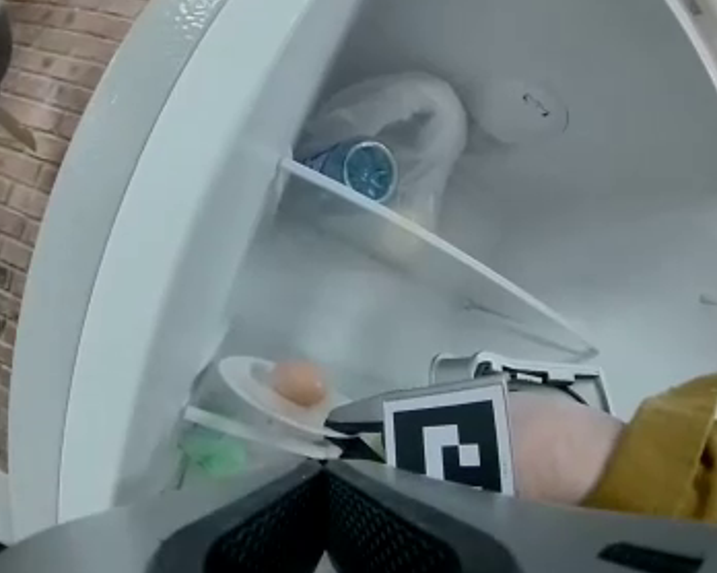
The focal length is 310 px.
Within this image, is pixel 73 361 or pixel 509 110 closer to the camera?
pixel 73 361

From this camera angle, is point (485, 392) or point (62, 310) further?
point (485, 392)

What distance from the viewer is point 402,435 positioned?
0.11m

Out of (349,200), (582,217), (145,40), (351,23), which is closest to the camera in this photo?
(145,40)

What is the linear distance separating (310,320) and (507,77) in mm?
421

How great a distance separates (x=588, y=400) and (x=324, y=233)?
41.0 centimetres

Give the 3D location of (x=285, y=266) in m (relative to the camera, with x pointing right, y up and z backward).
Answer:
(-0.114, 0.032, -0.477)

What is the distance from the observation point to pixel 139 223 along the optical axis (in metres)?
0.06

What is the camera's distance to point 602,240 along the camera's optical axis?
375 millimetres

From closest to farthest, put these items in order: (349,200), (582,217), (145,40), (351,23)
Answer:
(145,40) < (349,200) < (351,23) < (582,217)

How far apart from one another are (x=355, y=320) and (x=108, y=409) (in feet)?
1.53

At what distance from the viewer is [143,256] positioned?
0.06 meters

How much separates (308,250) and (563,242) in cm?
39.6

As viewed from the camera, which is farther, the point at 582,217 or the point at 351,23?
the point at 582,217

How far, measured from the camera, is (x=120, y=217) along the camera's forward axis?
0.06 m

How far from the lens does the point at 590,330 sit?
349 mm

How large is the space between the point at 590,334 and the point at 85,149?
46.9 centimetres

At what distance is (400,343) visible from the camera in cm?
55.4

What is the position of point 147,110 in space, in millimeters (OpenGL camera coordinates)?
(-47, 42, -57)

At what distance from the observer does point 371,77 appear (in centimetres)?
31.8

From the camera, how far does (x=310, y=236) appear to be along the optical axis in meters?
0.48

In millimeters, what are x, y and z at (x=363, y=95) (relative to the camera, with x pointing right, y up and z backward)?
(8, 201, -304)

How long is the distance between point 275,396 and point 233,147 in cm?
23.4
